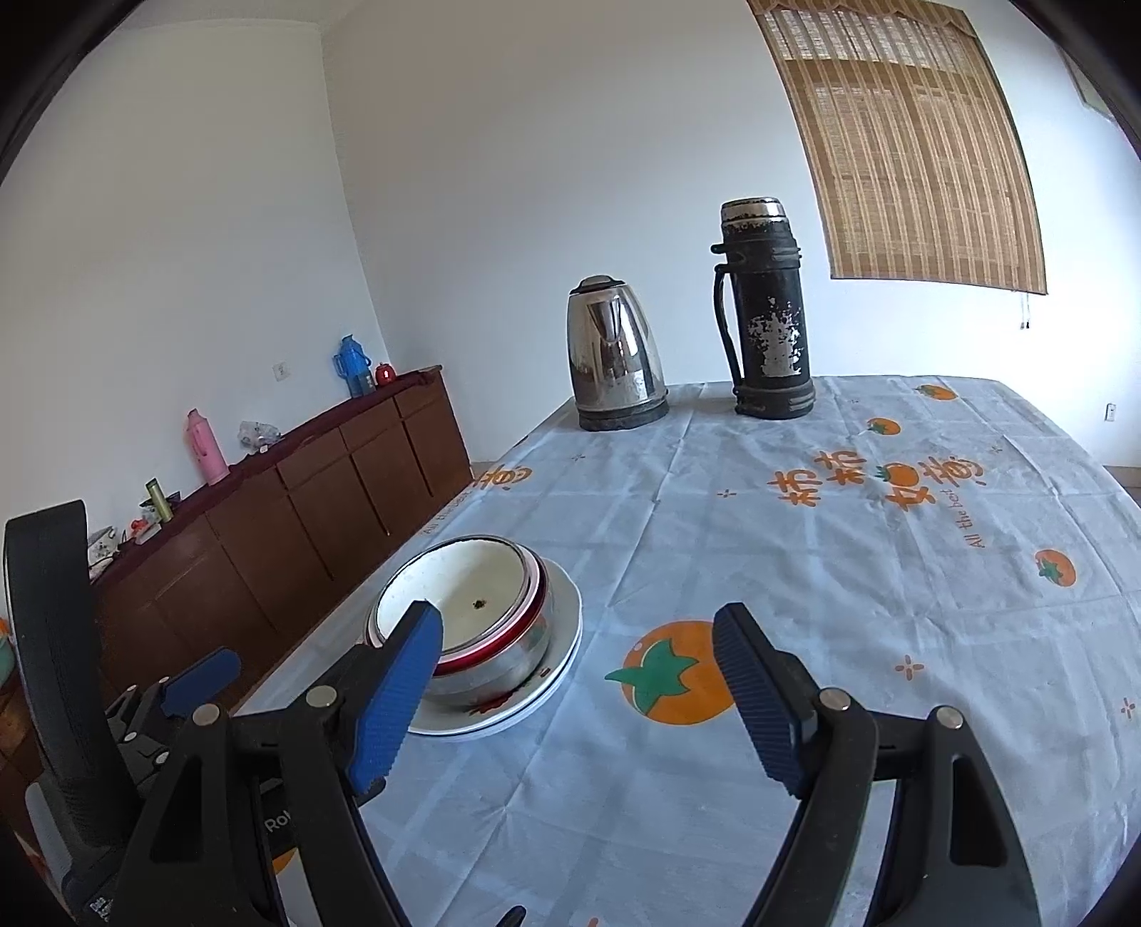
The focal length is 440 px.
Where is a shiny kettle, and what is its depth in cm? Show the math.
Location: (615, 368)
Endpoints: (569, 360), (655, 344)
Apparent span = sqrt((655 - 569)^2 + (360 - 344)^2) = 87 px
True span ≈ 14.4 cm
Distance from the camera = focal length * true span / apparent span = 440 * 14.4 / 87 = 72.8 cm
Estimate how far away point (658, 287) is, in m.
1.784
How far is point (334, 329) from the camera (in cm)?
223.5
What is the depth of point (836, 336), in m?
1.550
